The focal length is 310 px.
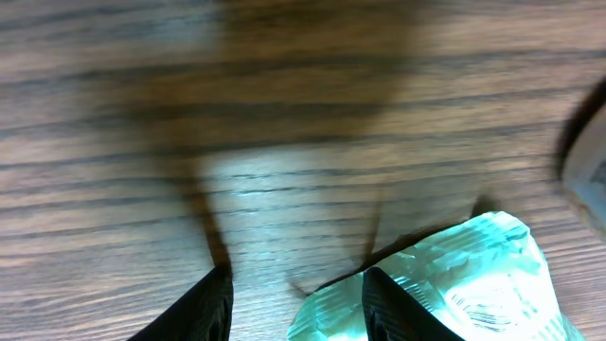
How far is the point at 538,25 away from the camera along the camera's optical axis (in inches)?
2.26

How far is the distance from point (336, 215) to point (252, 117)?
0.037 metres

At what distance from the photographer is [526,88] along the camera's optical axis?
0.066 meters

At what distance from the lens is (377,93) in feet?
0.211

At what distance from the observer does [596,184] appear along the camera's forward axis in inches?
2.92

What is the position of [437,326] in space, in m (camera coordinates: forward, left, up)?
(0.059, -0.027, -0.030)

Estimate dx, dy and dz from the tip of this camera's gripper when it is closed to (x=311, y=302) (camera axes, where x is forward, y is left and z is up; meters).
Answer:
(0.011, -0.004, -0.011)

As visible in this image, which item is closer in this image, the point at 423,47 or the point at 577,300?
the point at 423,47

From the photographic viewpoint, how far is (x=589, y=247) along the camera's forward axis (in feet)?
0.358

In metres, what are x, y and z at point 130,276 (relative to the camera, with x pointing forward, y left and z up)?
(0.091, 0.051, -0.032)

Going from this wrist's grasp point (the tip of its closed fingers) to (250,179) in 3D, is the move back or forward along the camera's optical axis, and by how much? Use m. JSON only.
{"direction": "back", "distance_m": 0.020}

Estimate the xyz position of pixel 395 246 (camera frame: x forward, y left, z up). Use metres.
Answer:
(0.098, -0.030, -0.025)

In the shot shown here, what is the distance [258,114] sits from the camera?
6.4 cm

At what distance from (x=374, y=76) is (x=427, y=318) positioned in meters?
0.050

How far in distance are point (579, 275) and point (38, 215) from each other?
0.605ft

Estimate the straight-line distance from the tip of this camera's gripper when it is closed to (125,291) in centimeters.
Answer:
5.5

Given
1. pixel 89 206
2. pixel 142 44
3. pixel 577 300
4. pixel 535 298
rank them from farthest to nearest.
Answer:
pixel 577 300 > pixel 535 298 > pixel 89 206 > pixel 142 44

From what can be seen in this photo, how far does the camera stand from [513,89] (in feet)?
0.215

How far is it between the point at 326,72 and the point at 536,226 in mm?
90

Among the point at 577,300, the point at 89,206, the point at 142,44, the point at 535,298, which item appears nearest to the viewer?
the point at 142,44

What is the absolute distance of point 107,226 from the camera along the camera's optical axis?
7.8 centimetres

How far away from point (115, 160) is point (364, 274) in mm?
76

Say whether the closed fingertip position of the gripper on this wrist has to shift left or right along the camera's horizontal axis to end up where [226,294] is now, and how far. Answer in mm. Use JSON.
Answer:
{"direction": "left", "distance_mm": 21}

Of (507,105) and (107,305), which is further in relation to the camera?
(107,305)

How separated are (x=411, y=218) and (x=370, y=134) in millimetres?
33

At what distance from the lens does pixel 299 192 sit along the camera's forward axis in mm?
79

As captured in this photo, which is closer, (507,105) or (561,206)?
(507,105)
